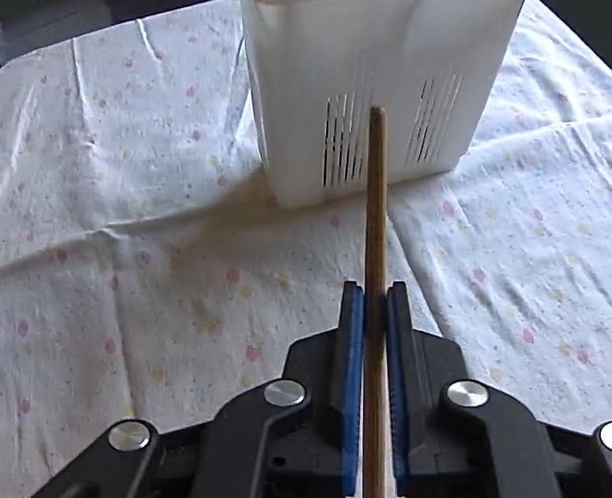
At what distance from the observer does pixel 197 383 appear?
0.258 m

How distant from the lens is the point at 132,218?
1.011 ft

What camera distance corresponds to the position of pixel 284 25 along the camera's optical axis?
0.184 m

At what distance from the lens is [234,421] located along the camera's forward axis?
0.254 feet

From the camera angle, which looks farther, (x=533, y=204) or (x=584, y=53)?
(x=584, y=53)

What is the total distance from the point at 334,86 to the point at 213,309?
141mm

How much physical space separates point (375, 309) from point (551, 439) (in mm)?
57

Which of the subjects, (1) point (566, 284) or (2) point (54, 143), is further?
(2) point (54, 143)

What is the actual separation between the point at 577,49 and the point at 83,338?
1.590 ft

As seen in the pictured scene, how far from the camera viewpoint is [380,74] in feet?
0.739

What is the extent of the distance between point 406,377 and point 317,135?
187 mm

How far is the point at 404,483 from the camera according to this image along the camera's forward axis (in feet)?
0.230

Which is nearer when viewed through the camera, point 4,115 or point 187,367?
point 187,367

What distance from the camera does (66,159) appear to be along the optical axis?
335mm

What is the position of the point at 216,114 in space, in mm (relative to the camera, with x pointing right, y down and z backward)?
(-68, -98, -355)

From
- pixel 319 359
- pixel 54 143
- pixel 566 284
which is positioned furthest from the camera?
pixel 54 143

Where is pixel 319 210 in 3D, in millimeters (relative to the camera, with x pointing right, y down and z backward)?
(8, -24, -311)

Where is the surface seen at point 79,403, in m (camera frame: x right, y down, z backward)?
(-0.129, 0.090, -0.250)

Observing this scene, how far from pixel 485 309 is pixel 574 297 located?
6.3 cm

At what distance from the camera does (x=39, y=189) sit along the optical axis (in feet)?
1.060

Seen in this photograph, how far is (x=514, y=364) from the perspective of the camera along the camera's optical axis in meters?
0.259

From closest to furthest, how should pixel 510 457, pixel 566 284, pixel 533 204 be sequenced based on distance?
1. pixel 510 457
2. pixel 566 284
3. pixel 533 204

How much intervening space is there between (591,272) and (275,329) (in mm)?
205
